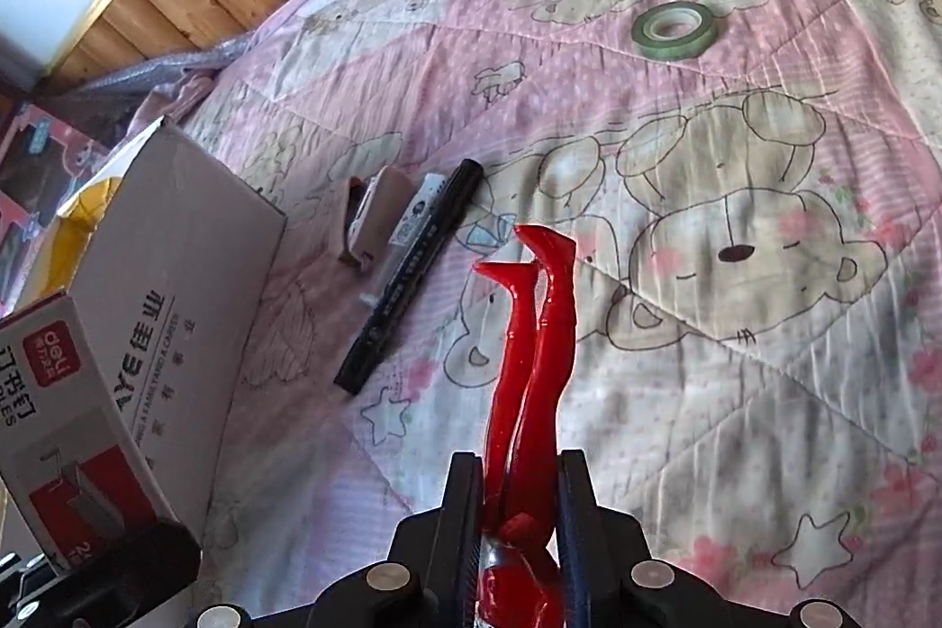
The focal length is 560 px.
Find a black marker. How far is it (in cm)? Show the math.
Location: (456, 193)
Opposite edges: (345, 390), (473, 161)
Apparent size = sqrt((473 - 345)^2 + (390 - 161)^2) = 262 px
Physical size ≈ 13.4 cm
Depth = focal length * physical size / apparent size = 560 * 13.4 / 262 = 28.6 cm
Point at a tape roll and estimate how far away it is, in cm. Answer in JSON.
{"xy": [676, 31], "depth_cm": 27.3}
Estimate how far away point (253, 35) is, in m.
0.65
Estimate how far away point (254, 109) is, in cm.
51.6
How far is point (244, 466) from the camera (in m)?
0.28
